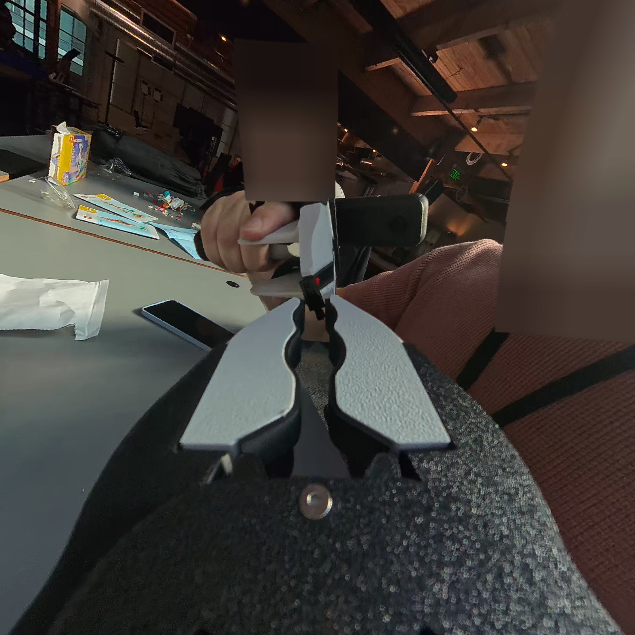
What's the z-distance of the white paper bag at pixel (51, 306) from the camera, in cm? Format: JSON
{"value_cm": 34.1}

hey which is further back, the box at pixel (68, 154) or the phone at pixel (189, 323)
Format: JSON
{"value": "box"}

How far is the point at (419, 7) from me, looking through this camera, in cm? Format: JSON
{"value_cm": 319.3}

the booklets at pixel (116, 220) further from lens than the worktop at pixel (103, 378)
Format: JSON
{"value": true}

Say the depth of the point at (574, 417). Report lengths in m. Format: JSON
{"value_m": 0.202}

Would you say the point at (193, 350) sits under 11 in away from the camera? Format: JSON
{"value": false}

